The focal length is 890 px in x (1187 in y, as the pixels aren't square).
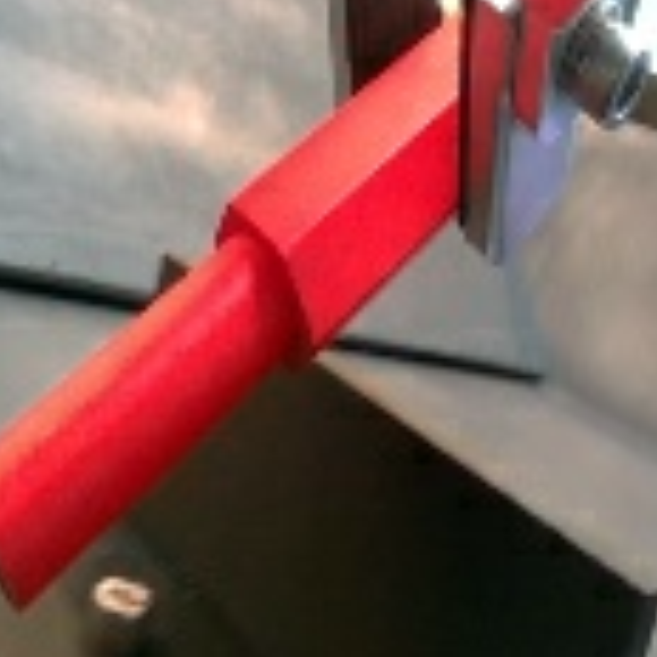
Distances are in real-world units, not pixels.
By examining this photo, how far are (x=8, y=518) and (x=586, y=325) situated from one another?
0.528 m

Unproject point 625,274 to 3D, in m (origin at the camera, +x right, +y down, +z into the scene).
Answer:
(0.200, -0.027, 0.580)

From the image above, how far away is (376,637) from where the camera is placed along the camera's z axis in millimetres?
142

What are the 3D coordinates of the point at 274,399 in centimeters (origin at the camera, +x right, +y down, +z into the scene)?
(-1.0, 1.0, 16.5)

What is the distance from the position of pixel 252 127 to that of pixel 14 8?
0.126m

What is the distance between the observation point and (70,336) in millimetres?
312

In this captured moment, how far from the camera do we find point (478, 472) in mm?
132

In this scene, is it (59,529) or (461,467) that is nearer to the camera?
(59,529)

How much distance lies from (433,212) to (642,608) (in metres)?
0.054

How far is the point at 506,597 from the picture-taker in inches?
4.96

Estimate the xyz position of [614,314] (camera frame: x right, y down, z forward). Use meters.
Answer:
(0.192, -0.007, 0.580)

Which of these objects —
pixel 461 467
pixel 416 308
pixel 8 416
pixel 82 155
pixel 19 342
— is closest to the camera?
pixel 461 467

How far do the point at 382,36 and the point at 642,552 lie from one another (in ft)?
0.791

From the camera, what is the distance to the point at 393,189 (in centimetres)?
13.1

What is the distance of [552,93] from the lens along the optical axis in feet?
0.390

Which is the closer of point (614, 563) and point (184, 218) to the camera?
point (614, 563)

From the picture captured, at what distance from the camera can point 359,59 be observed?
0.145 meters

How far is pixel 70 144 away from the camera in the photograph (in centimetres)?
37.0

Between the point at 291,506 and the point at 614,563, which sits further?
the point at 291,506

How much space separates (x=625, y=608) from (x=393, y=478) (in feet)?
0.138

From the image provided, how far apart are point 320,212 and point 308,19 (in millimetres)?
432

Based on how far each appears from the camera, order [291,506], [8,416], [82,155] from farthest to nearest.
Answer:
[82,155] → [8,416] → [291,506]

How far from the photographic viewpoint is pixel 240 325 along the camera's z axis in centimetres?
12.1
